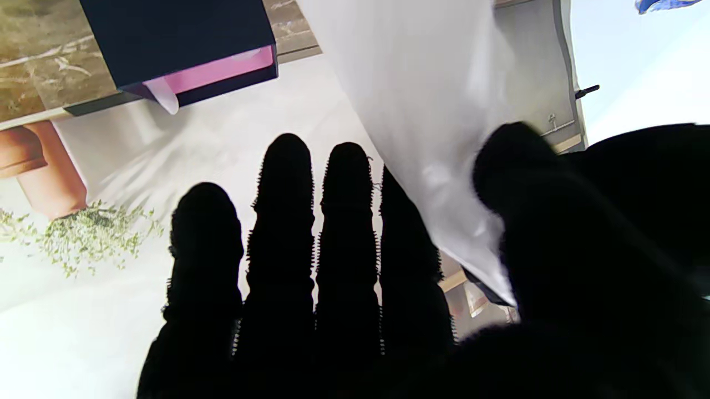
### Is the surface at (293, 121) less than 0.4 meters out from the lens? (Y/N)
N

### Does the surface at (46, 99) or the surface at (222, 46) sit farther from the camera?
The surface at (46, 99)

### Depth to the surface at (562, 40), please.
~0.87 meters

